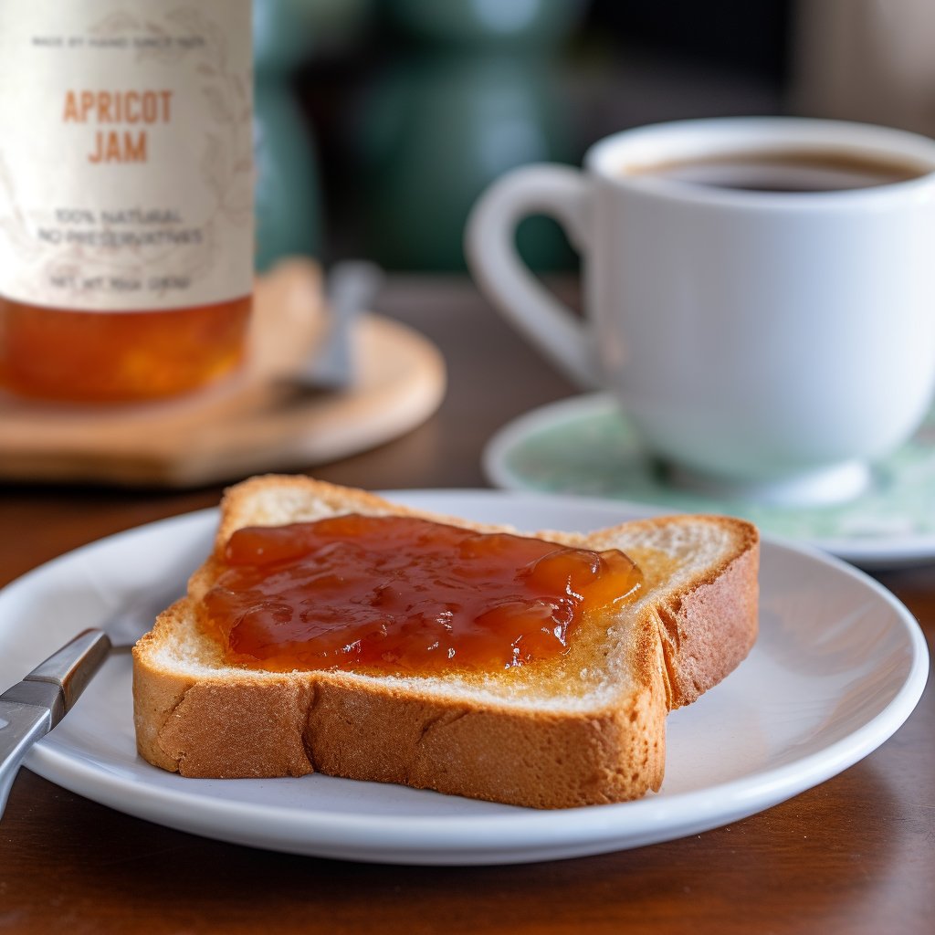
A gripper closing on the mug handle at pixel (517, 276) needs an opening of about 0.03 meters.
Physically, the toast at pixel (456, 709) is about 0.12 meters in length.
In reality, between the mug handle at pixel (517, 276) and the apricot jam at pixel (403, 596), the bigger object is the apricot jam.
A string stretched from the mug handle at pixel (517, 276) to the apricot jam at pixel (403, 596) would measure 0.20 meters.
